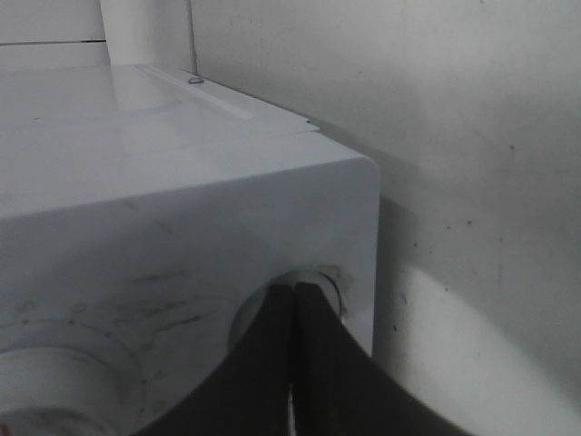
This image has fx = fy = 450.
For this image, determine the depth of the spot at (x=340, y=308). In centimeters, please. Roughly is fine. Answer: 13
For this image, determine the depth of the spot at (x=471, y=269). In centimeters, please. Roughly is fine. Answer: 12
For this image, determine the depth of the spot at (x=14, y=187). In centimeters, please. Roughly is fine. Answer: 10
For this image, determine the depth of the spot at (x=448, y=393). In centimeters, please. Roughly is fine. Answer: 14
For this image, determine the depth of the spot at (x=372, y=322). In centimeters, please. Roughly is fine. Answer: 14
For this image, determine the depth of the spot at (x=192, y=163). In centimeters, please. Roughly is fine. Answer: 11
